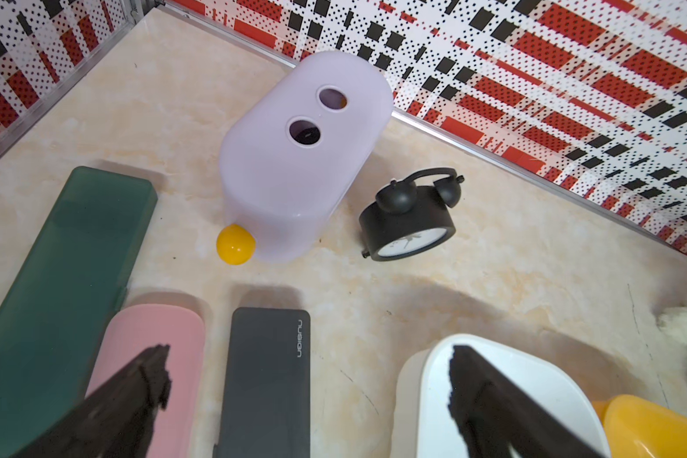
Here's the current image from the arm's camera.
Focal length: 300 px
Question: Give your best guess for how wide the yellow ball is.
Answer: Around 3.0 centimeters

Question: Find the depth of the dark green case near <22, 385>.
Answer: Around 19.9 centimeters

